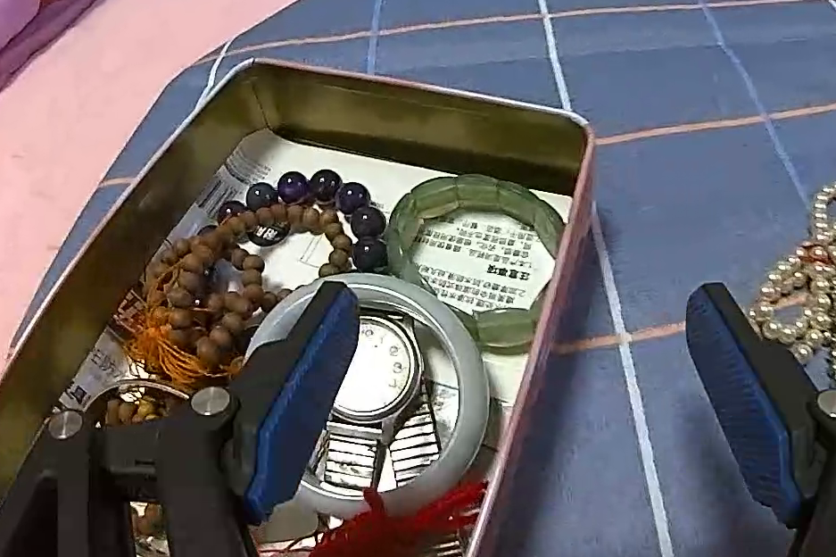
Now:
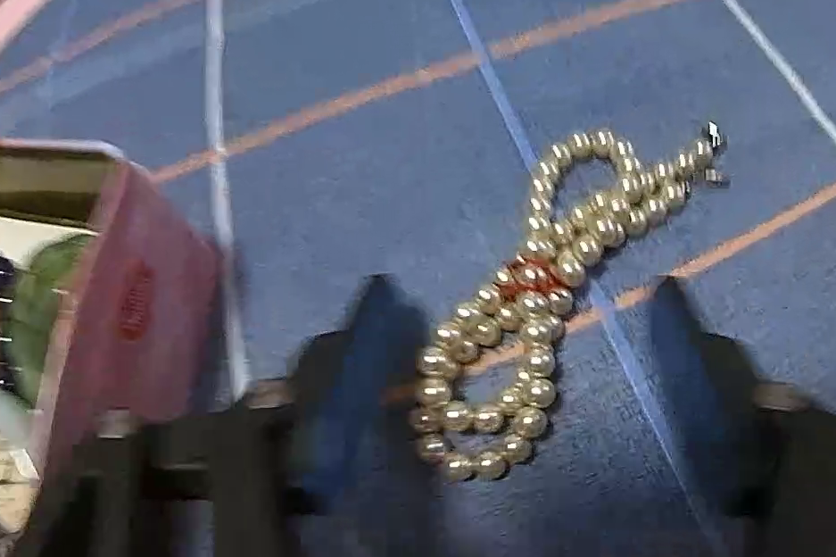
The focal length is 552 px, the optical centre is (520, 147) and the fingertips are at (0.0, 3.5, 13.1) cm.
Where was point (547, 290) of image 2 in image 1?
[827, 263]
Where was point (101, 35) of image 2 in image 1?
[427, 26]
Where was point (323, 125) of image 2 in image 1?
[659, 139]
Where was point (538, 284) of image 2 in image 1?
[822, 258]
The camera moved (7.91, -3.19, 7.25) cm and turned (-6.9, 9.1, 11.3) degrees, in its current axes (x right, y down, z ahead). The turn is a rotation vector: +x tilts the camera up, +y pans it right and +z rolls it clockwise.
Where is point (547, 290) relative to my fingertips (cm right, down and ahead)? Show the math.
In image 1: (827, 263)
Lens distortion: too large to triangulate
Depth ≈ 12.5 cm
Right of the camera = (x - centre x) · depth / focal length = (547 - 520) · 12.5 / 552 = 0.6 cm
Down from the camera = (y - centre y) · depth / focal length = (290 - 147) · 12.5 / 552 = 3.2 cm
From the fingertips = (right, down, depth) - fingertips = (0.6, 3.2, 12.5) - (0.0, 3.5, 13.1) = (0.6, -0.3, -0.6) cm
Would closing now pinch that exact spot? yes
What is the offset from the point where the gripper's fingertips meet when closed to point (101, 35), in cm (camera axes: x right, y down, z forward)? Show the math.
In image 1: (427, 26)
Lens distortion: too large to triangulate
Depth ≈ 19.0 cm
Right of the camera ≈ -18.8 cm
Down from the camera ≈ -5.0 cm
From the fingertips = (right, down, depth) - fingertips = (-18.8, -5.0, 19.0) - (0.0, 3.5, 13.1) = (-18.8, -8.5, 5.9) cm
Would closing now pinch that exact spot? no
